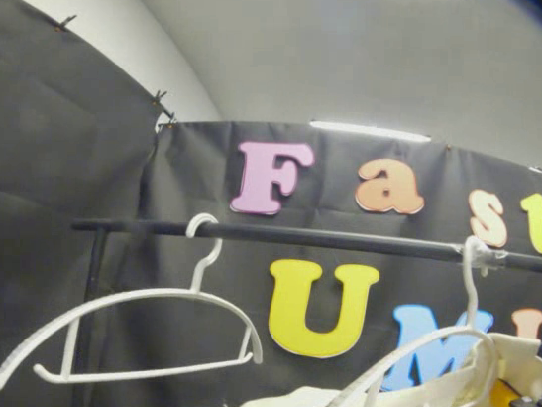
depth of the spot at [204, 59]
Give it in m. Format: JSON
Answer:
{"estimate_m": 2.24}
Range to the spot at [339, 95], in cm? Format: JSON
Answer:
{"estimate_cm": 248}
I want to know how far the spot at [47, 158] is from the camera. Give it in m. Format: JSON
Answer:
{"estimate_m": 0.77}
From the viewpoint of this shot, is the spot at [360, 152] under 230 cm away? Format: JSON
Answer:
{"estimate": true}
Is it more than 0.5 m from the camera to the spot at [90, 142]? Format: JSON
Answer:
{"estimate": true}
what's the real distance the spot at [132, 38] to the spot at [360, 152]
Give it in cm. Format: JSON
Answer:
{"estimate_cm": 135}
